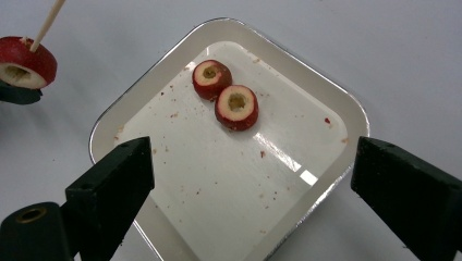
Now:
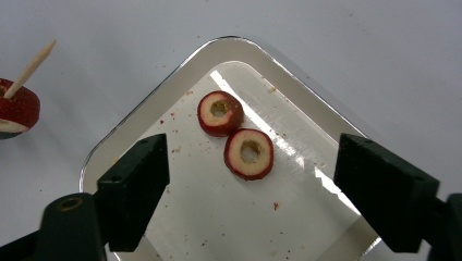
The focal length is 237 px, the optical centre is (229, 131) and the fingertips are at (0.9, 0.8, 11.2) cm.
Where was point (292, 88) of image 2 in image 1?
[274, 56]
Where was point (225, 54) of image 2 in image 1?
[215, 35]
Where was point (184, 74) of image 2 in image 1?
[181, 52]
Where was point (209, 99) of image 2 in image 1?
[202, 66]
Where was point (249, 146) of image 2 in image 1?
[236, 104]
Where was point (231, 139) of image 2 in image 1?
[220, 93]
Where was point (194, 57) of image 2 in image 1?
[189, 36]
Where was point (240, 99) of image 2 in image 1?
[228, 68]
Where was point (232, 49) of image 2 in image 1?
[221, 30]
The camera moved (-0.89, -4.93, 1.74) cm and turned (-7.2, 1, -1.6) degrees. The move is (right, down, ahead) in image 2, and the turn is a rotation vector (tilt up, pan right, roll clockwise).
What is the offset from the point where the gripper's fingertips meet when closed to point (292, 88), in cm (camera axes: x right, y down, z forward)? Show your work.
In image 1: (274, 56)
Lens distortion: small
Without the rotation = (274, 56) rotated by (7.2, -1, 1.6) degrees = (274, 23)
Parallax in y = 23 - 88 = -65 px
Pixels from centre = 23 - 131 = -108 px
Depth = (focal length * move down - pixels from centre * move ahead) / parallax = (237 * (-4.93) - (-108) * 1.74) / (-65) = (-1168.41 - (-187.92)) / (-65) = -980.49 / (-65) = 15.1 cm
Right of the camera = (x - centre x) * depth / focal length = (292 - 229) * 15.1 / 237 = 4.0 cm
Down from the camera = (y - centre y) * depth / focal length = (88 - 131) * 15.1 / 237 = -2.7 cm
Offset = (right, down, depth) - fingertips = (4.0, -2.7, 15.1) - (0.9, 0.8, 11.2) = (3.1, -3.5, 3.9) cm
Between the fingers? no
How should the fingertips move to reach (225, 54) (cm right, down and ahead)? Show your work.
In image 1: (215, 35)
Lens distortion: small
Without the rotation = (215, 35) rotated by (7.2, -1, 1.6) degrees = (213, -2)
Parallax in y = -2 - 54 = -56 px
Pixels from centre = -2 - 131 = -133 px
Depth = (focal length * move down - pixels from centre * move ahead) / parallax = (237 * (-4.93) - (-133) * 1.74) / (-56) = (-1168.41 - (-231.42)) / (-56) = -936.99 / (-56) = 16.7 cm
Right of the camera = (x - centre x) * depth / focal length = (225 - 229) * 16.7 / 237 = -0.3 cm
Down from the camera = (y - centre y) * depth / focal length = (54 - 131) * 16.7 / 237 = -5.4 cm
Offset = (right, down, depth) - fingertips = (-0.3, -5.4, 16.7) - (0.9, 0.8, 11.2) = (-1.2, -6.2, 5.5) cm
Between the fingers? no
